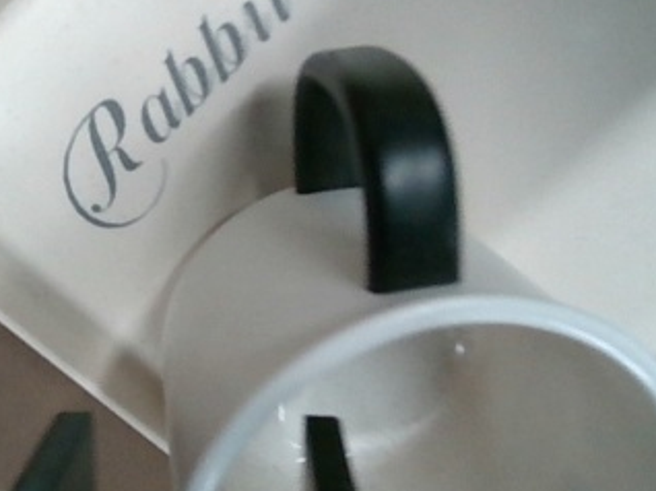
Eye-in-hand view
**Please report the distance between the lens and the cup at pixel (436, 454). Report lengths in inches.**
About 8.9 in

**From where this photo was taken, how far away is the spot at (525, 194) in inches?**
About 8.6 in

**Which has more distance from the camera: the spot at (283, 250) or the spot at (192, 139)?**
The spot at (192, 139)

**Camera-to-spot at (640, 42) range in inches?**
About 8.3 in

**Please tell me the depth of the spot at (252, 178) as seen from the camera. Report lengths in inches.**
About 7.8 in

**depth of the spot at (246, 31)
Report lengths in inches.**
About 7.3 in

**I want to know how far the spot at (318, 64) is from the camera. Report lengths in inches.**
About 5.9 in

